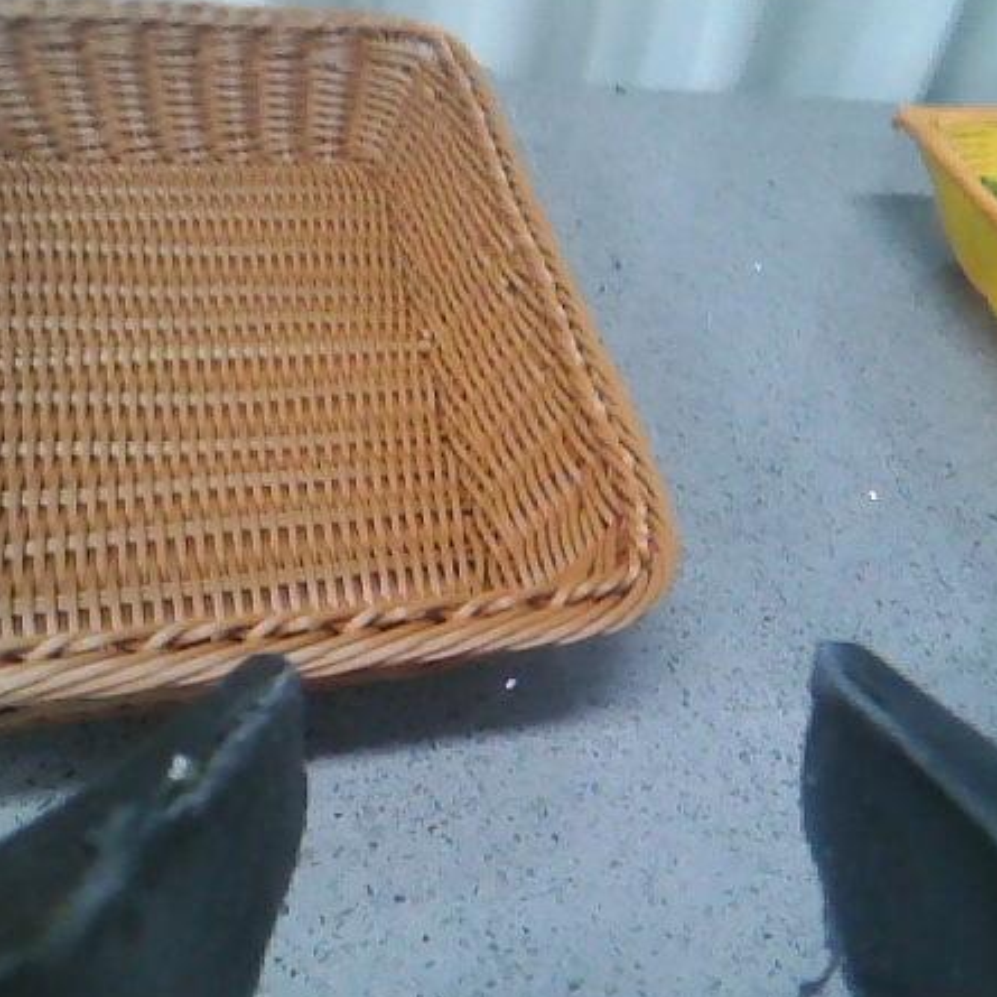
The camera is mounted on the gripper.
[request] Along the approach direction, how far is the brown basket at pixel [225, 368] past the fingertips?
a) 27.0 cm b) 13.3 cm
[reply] a
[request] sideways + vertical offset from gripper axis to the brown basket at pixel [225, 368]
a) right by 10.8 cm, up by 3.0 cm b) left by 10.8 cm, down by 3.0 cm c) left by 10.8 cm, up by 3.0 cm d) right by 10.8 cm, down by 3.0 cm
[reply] b
